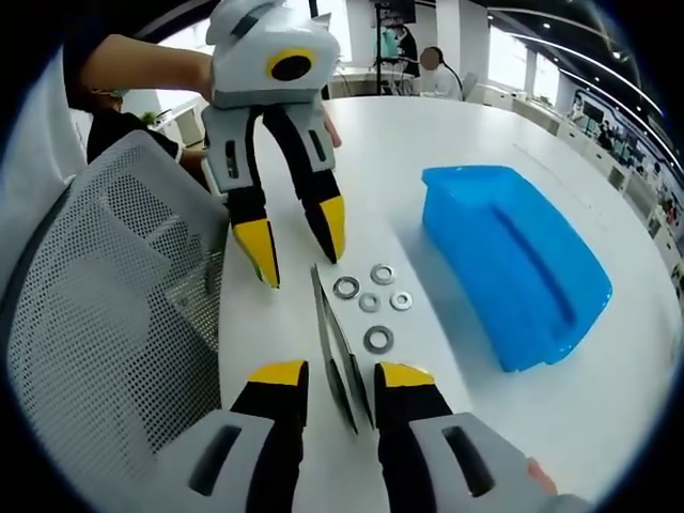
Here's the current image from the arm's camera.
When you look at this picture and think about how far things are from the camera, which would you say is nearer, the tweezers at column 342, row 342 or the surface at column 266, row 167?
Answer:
The tweezers at column 342, row 342
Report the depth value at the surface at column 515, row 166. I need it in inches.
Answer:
~11.3 inches
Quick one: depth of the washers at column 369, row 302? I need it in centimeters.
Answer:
~15.5 centimeters
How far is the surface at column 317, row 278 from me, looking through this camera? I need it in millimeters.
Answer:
~171 millimeters
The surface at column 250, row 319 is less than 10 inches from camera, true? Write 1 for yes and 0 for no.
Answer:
1
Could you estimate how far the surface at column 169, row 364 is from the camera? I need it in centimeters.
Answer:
~13.2 centimeters
